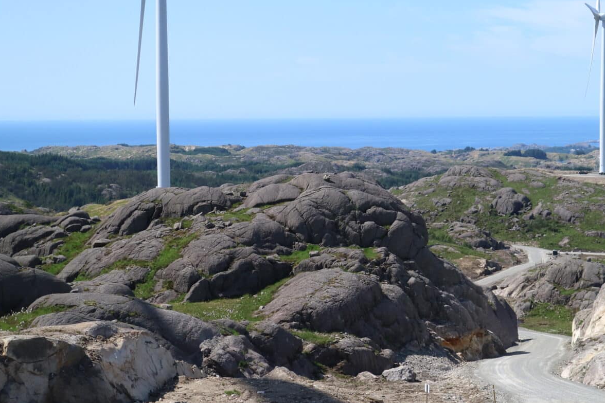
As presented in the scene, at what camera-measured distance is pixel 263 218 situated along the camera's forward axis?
57.9 meters

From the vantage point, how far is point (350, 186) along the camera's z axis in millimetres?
62889

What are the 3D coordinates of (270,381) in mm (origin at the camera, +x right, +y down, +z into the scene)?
(-1387, 7830, 33517)

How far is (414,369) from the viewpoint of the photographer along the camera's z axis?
43489 millimetres

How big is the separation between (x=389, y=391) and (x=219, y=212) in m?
30.2

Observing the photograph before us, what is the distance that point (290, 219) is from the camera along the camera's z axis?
58.0 meters

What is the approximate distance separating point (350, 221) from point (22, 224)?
31.4m

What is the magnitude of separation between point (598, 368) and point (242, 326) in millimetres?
19547

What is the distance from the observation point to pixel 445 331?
52.4 meters

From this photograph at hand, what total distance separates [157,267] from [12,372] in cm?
2954

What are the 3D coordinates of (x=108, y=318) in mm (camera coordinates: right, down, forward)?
(-8886, 5414, 35798)

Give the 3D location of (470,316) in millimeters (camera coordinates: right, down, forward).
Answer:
(12402, 8534, 56154)

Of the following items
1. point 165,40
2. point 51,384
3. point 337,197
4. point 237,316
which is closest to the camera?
point 51,384

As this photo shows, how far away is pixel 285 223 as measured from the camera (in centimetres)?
5806

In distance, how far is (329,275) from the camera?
161 feet

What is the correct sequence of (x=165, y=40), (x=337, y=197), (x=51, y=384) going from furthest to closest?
1. (x=165, y=40)
2. (x=337, y=197)
3. (x=51, y=384)

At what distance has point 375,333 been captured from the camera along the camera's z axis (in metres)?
45.9

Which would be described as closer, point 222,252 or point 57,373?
point 57,373

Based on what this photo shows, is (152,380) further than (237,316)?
No

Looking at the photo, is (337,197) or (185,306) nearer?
(185,306)

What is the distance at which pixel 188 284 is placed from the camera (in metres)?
51.7

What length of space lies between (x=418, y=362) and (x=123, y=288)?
17.8 m

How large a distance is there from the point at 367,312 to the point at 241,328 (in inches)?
395
